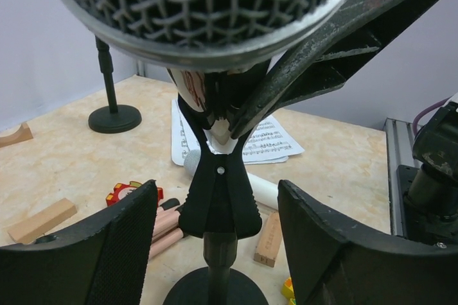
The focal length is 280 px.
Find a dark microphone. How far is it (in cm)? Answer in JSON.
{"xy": [216, 47], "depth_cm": 6.3}
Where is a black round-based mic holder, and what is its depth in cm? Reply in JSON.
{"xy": [108, 122], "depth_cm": 57.0}
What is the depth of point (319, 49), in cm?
8.7
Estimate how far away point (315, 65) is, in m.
0.126
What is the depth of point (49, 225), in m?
0.353
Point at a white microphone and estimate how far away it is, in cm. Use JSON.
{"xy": [264, 189], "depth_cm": 39.4}
